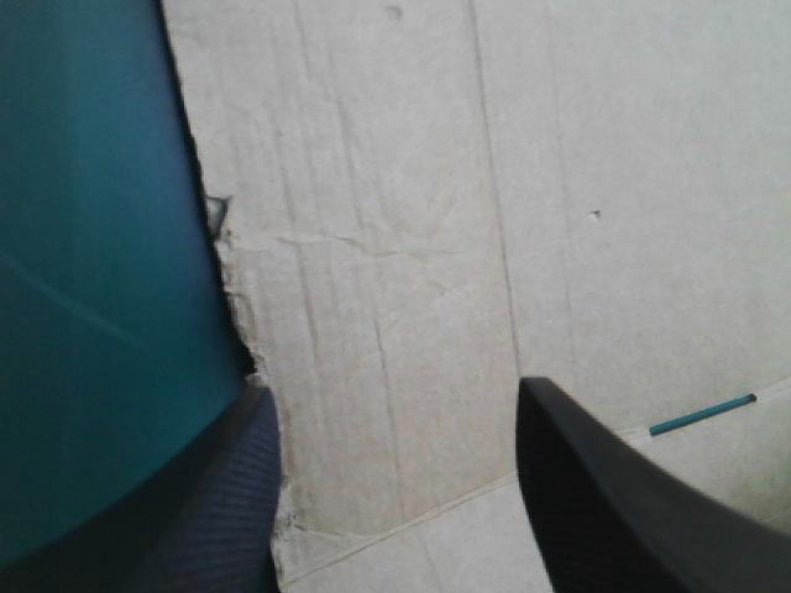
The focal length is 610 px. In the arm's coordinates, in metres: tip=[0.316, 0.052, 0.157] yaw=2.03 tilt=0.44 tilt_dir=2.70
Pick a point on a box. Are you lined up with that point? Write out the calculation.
Box: pixel (494, 185)
Where the gripper would land: (305, 343)
Gap right in the image: about 0.070 m
Gap up in the image: about 0.050 m
Image right, in the arm's axes = (cos(yaw), sin(yaw)) = (cos(2.03), sin(2.03)) = (-0.443, 0.896)
Image up, in the arm's axes = (-sin(yaw), cos(yaw)) = (-0.896, -0.443)
Move = gap right * image right + gap up * image up = 0.070 * (-0.443, 0.896) + 0.050 * (-0.896, -0.443) = (-0.076, 0.041) m
Goal = tip + move = (0.316, 0.052) + (-0.076, 0.041) = (0.240, 0.093) m
Length of the move = sqrt((-0.076)^2 + 0.041^2) = 0.086 m
Lined up (within 0.02 m)? 0.086 >= 0.02, so no
